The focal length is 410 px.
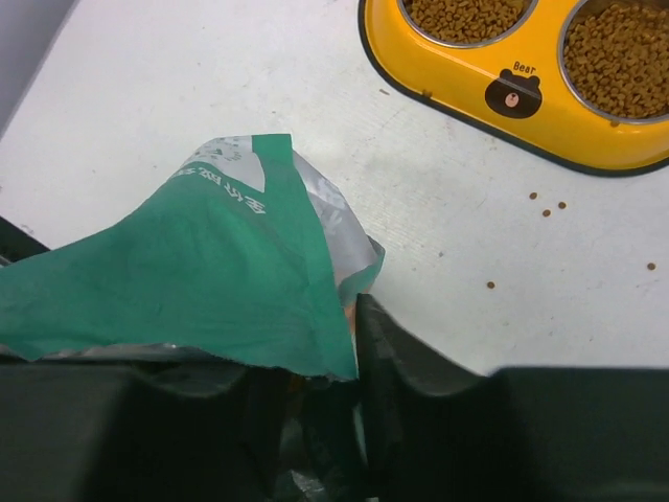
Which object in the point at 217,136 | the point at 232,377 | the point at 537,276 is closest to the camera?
the point at 232,377

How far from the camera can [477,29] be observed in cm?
39.8

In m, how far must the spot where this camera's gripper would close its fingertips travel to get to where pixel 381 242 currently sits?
0.291

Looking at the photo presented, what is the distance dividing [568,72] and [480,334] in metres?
0.266

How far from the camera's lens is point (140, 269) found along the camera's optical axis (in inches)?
3.79

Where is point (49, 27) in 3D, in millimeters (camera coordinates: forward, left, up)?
(515, 358, 280)

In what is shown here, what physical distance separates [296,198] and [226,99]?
365 mm

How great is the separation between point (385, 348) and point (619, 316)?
1.343 feet

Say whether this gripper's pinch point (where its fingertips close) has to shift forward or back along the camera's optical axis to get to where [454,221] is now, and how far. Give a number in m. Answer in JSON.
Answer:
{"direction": "forward", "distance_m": 0.276}

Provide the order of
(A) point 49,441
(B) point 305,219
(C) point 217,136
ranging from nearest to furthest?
(A) point 49,441 < (B) point 305,219 < (C) point 217,136

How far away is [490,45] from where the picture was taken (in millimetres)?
389

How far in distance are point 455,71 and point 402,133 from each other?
0.078 meters

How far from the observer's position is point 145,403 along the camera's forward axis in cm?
3.7

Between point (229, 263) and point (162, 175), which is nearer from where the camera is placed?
point (229, 263)

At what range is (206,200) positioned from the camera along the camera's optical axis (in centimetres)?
12.1

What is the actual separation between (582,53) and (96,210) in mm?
542

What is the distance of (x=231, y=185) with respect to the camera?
5.55 inches

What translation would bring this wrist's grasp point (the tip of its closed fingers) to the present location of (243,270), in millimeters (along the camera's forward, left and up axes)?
(-44, 20, 13)

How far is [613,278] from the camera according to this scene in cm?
40.1

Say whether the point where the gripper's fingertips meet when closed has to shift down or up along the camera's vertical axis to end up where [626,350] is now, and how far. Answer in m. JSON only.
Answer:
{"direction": "down", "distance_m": 0.079}

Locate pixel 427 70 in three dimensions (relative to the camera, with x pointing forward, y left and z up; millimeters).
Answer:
(414, -96, 181)

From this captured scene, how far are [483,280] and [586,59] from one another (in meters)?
0.231

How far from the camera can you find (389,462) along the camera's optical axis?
0.068m

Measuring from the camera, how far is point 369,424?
96 mm

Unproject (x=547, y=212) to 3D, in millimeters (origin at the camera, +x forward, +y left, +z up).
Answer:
(413, -217, 37)

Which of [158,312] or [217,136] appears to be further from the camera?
[217,136]
